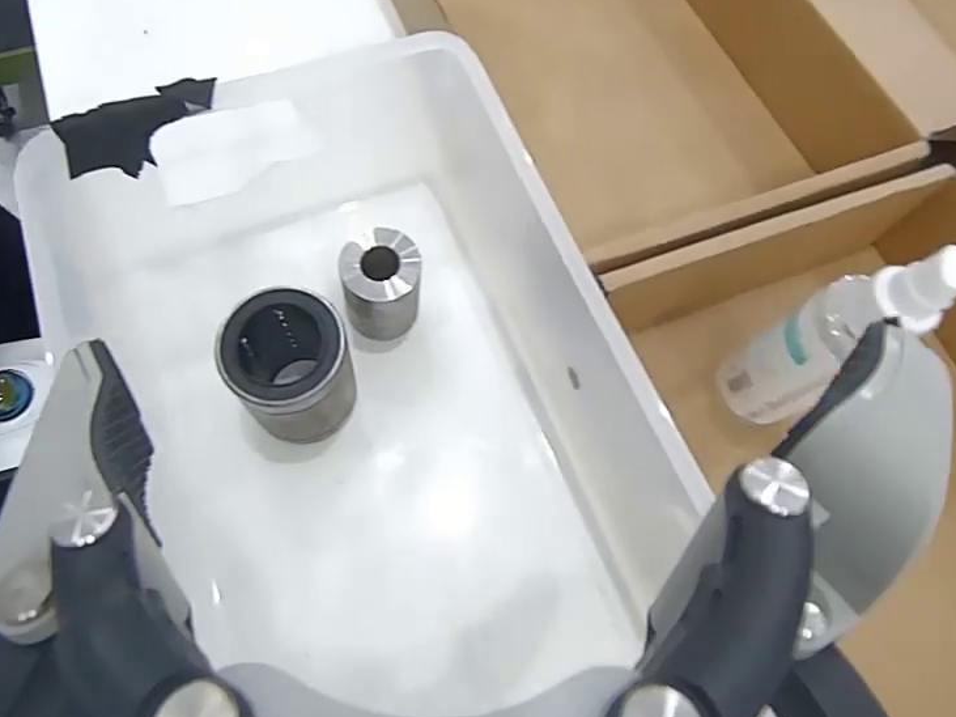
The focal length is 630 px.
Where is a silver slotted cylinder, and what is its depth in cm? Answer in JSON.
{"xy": [377, 267], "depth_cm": 29.6}
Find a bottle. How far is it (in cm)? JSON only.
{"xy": [789, 363], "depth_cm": 26.0}
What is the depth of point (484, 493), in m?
0.29
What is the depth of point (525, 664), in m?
0.27
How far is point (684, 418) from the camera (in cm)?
31.3
